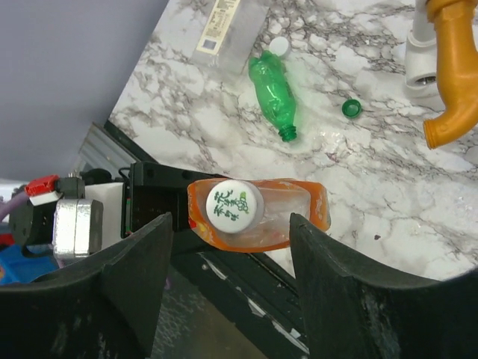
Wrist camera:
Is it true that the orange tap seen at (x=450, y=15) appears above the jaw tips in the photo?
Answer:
yes
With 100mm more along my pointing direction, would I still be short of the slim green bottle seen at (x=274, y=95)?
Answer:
yes
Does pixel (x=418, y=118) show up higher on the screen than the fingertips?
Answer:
yes
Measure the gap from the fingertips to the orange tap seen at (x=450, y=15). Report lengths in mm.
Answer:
approximately 187mm
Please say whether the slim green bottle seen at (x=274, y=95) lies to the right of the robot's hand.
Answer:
yes
